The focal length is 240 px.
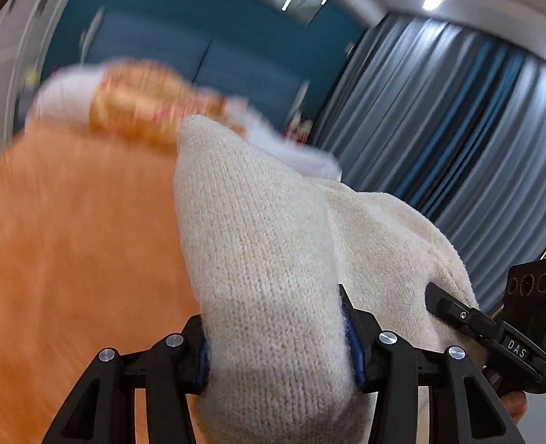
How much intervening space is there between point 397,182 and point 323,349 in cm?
175.9

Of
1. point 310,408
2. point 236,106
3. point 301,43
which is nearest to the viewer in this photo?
point 310,408

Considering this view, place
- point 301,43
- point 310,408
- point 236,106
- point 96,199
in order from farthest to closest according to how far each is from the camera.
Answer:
point 301,43 > point 236,106 > point 96,199 > point 310,408

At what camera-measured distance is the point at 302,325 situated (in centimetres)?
7.8

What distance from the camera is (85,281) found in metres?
0.342

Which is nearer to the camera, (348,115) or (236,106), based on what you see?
(236,106)

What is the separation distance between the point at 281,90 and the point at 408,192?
53.14 inches

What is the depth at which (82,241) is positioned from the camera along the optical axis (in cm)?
40.1

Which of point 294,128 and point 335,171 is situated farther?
point 294,128

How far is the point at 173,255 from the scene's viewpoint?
20.32 inches

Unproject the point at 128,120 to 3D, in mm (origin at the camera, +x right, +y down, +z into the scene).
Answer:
(-593, -421, 800)

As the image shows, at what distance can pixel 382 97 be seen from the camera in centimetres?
166.5

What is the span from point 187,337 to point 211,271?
0.028 metres

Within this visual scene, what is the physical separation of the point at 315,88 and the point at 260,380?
242.8cm

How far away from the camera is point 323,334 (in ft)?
0.255

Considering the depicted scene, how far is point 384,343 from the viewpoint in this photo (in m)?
0.072

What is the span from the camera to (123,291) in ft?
1.240

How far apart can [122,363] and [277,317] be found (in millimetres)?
63

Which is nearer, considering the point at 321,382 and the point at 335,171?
the point at 321,382

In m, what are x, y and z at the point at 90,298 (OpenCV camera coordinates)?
(-0.327, 0.130, 0.324)

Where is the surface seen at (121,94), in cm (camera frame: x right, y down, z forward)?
(-62.1, -52.6, 74.3)

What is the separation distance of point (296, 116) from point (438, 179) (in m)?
1.369

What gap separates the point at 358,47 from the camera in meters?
1.882
